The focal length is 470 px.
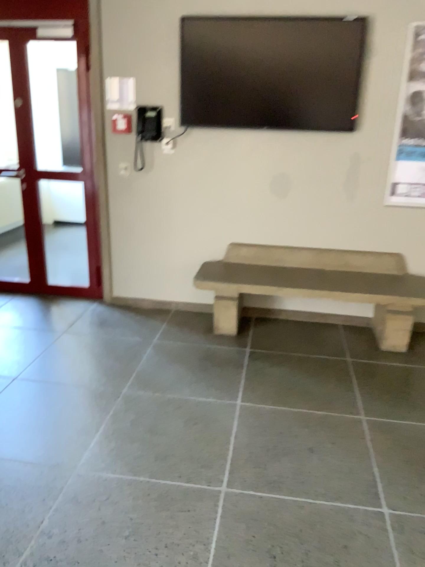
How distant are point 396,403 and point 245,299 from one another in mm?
1272

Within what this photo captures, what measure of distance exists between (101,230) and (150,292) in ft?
2.17

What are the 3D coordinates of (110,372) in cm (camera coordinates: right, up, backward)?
(-64, -60, -302)

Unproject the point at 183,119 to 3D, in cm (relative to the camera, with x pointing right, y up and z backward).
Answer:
(-21, 118, -354)

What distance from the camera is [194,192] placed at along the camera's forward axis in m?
3.74

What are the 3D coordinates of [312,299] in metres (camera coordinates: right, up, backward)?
(0.71, -0.15, -3.34)

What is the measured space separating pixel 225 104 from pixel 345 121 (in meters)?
0.86

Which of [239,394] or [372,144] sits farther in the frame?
[372,144]

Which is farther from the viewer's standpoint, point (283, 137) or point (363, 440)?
point (283, 137)

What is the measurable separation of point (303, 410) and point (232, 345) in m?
0.88

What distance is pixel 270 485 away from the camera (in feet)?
6.93

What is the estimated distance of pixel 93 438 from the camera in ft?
7.83

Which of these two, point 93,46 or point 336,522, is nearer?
point 336,522

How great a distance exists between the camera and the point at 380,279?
343 cm

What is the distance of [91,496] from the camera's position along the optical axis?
2.03 meters

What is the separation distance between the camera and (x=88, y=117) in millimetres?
3730

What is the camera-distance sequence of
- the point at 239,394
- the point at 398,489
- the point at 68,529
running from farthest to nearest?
1. the point at 239,394
2. the point at 398,489
3. the point at 68,529

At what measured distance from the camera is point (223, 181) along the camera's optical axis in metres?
3.68

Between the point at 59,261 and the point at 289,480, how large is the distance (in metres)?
3.49

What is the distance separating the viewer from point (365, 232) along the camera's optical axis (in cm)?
361

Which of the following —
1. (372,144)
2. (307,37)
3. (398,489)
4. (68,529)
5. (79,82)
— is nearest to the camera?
(68,529)

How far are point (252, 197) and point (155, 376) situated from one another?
5.19ft

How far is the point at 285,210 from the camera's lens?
144 inches
